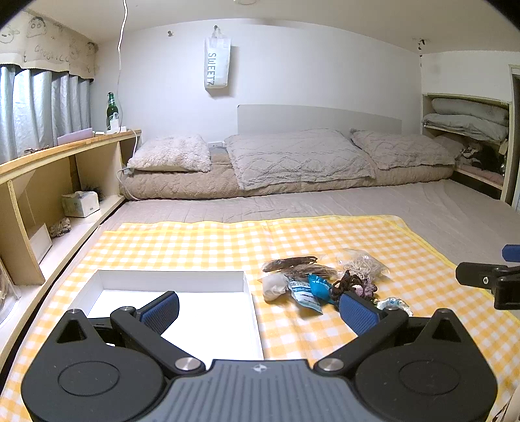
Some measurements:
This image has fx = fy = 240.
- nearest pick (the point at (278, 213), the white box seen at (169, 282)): white box seen at (169, 282)
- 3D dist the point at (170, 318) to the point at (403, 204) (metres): 1.060
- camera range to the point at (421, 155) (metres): 1.182
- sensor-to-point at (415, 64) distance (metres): 1.186
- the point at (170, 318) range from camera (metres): 0.125
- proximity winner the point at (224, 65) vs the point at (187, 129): point at (224, 65)
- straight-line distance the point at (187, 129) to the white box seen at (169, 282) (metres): 1.079
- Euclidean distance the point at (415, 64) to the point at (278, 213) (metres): 1.674
